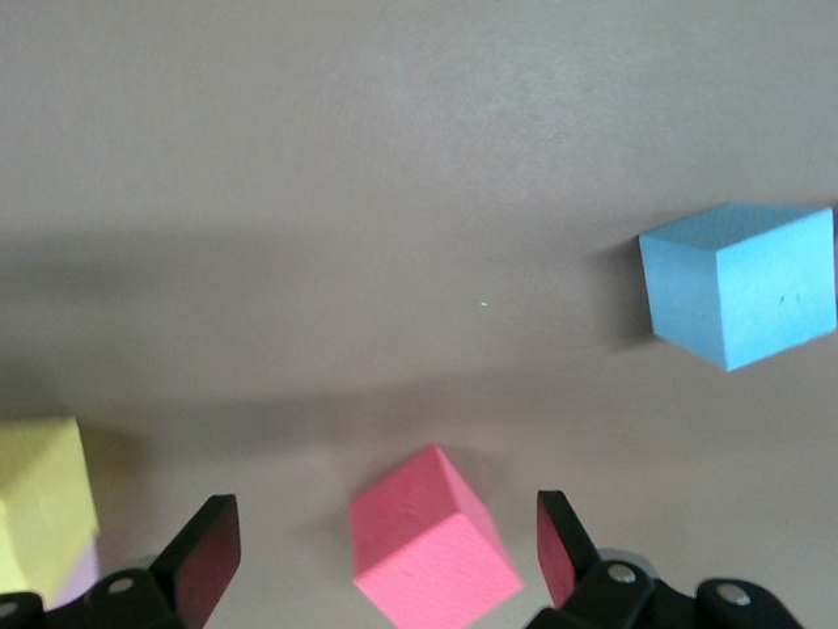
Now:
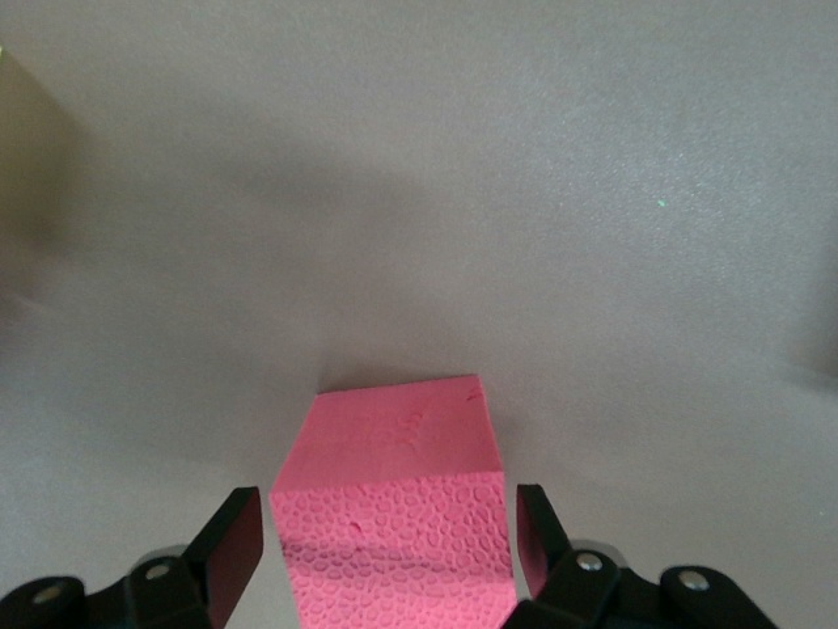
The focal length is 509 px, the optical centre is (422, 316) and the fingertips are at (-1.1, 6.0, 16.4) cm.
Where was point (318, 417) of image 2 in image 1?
[358, 517]
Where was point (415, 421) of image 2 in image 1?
[409, 496]
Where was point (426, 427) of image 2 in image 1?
[416, 498]
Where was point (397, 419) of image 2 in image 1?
[399, 499]
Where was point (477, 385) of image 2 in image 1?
[435, 452]
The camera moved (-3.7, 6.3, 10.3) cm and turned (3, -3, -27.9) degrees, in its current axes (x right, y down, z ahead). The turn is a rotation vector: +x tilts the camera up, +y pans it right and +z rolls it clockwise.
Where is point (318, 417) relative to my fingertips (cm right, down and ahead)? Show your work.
Match in image 1: (358, 517)
Lens distortion: small
Without the rotation = (358, 517) rotated by (-3, 3, 27.9) degrees = (289, 497)
Disparity in y = 497 − 417 = 80 px
Pixels from centre = 497 − 316 = 181 px
Depth = (focal length × move down − pixels from centre × move ahead) / disparity = (509 × 6.3 − 181 × 10.3) / 80 = (3206.7 − 1864.3) / 80 = 1342.4 / 80 = 16.8 cm
Right of the camera = (x − centre x) × depth / focal length = (318 − 422) × 16.8 / 509 = -3.4 cm
Down from the camera = (y − centre y) × depth / focal length = (417 − 316) × 16.8 / 509 = 3.3 cm
Offset = (right, down, depth) − fingertips = (-3.4, 3.3, 16.8) − (-1.1, 6.0, 16.4) = (-2.3, -2.7, 0.4) cm
Is that point where the fingertips would close? no
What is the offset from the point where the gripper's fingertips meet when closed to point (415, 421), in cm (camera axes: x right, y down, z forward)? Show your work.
Match in image 1: (409, 496)
Lens distortion: small
Without the rotation = (409, 496) rotated by (-3, 3, 27.9) degrees = (344, 503)
Disparity in y = 503 − 421 = 82 px
Pixels from centre = 503 − 316 = 187 px
Depth = (focal length × move down − pixels from centre × move ahead) / disparity = (509 × 6.3 − 187 × 10.3) / 82 = (3206.7 − 1926.1) / 82 = 1280.6 / 82 = 15.6 cm
Right of the camera = (x − centre x) × depth / focal length = (415 − 422) × 15.6 / 509 = -0.2 cm
Down from the camera = (y − centre y) × depth / focal length = (421 − 316) × 15.6 / 509 = 3.2 cm
Offset = (right, down, depth) − fingertips = (-0.2, 3.2, 15.6) − (-1.1, 6.0, 16.4) = (0.9, -2.8, -0.8) cm
Is that point where the fingertips would close? no
